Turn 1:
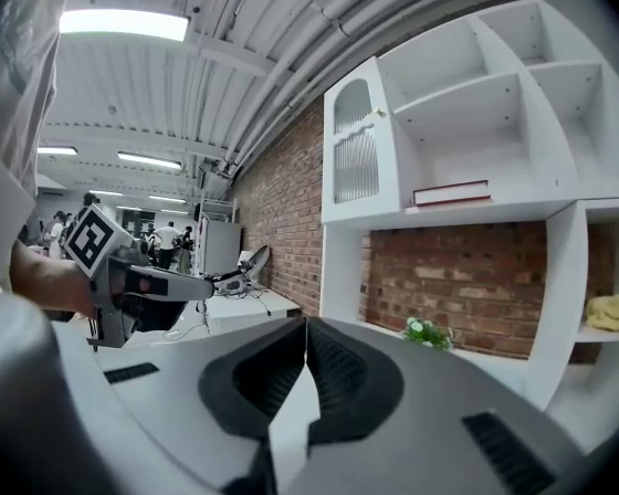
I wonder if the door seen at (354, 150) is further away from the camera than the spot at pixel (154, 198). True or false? false
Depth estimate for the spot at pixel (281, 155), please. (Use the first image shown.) 1.62 metres
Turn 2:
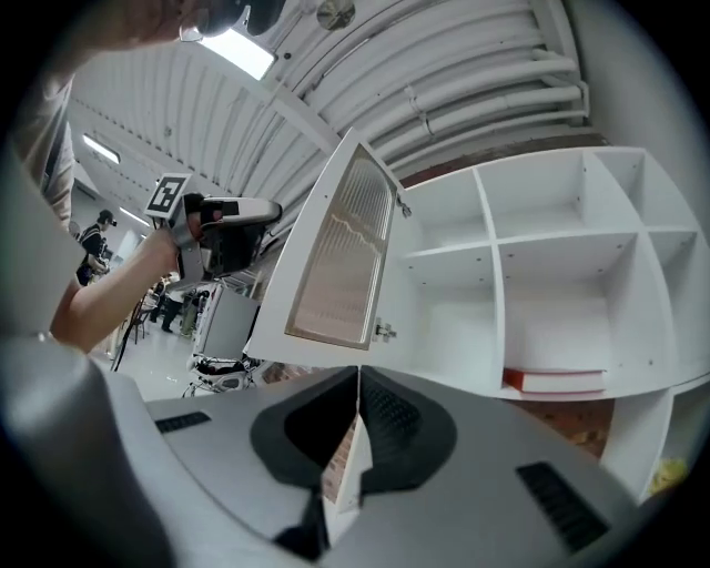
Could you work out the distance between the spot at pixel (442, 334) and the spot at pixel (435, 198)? 0.51 metres
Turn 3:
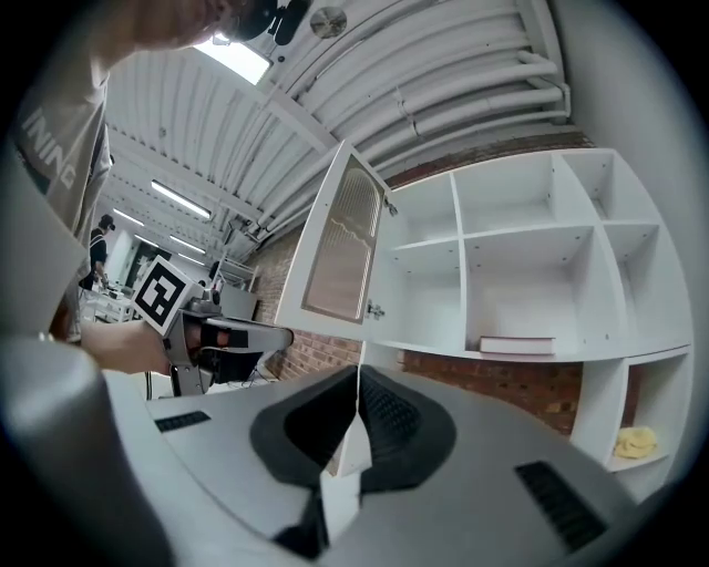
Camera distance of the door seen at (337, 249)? 0.44 metres
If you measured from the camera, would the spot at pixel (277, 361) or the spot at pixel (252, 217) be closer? the spot at pixel (277, 361)
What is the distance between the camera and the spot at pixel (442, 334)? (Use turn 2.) 0.52 metres
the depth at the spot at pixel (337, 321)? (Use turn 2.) 0.33 metres
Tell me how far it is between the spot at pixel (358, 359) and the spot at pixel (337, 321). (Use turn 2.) 0.11 metres
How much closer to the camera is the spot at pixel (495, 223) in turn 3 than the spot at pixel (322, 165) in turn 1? 0.54 metres
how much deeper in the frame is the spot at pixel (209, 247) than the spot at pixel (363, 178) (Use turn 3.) 3.06 metres
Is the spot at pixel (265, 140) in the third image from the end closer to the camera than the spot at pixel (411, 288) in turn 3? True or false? false
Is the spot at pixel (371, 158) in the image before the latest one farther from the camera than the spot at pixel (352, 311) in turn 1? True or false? false
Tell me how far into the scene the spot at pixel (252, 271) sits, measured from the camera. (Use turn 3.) 2.60 metres
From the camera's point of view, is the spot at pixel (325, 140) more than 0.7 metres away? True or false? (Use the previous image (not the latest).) true
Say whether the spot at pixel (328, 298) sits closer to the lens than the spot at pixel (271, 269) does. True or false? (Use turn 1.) true
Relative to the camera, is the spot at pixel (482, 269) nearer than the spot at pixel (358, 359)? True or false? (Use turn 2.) false
